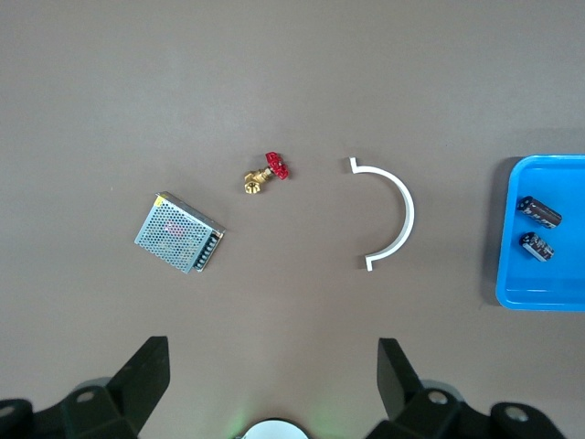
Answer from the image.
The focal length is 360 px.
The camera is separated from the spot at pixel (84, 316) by twenty-seven inches.
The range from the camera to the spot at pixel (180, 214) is twenty-four inches.
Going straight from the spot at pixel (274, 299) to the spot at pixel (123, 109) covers seventeen inches.
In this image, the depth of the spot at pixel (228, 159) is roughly twenty-four inches.
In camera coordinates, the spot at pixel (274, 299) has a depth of twenty-six inches.
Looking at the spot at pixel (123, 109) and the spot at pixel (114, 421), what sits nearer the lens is the spot at pixel (114, 421).
